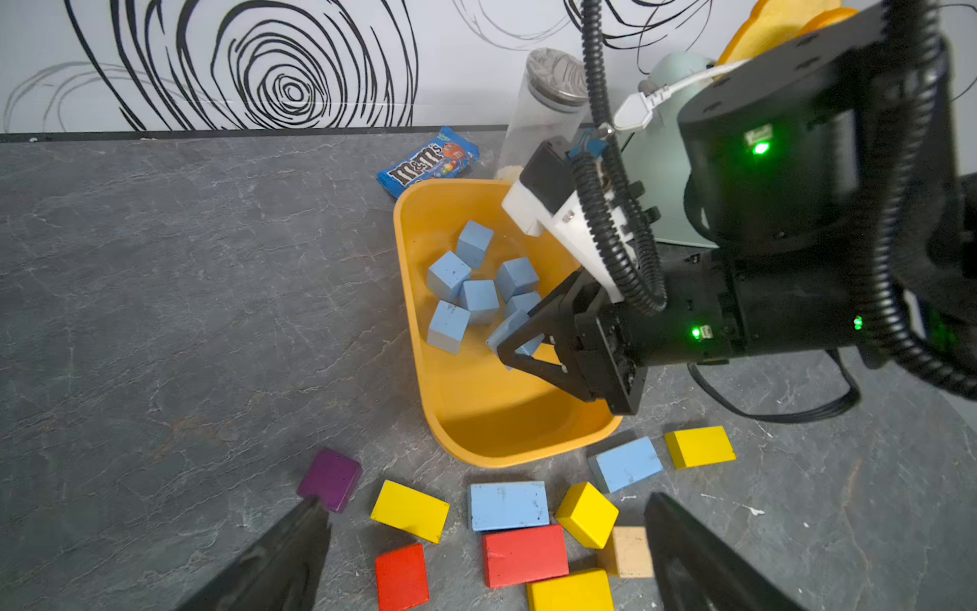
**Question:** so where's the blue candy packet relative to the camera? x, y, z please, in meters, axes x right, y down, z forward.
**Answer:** [-0.045, -0.180, 0.428]

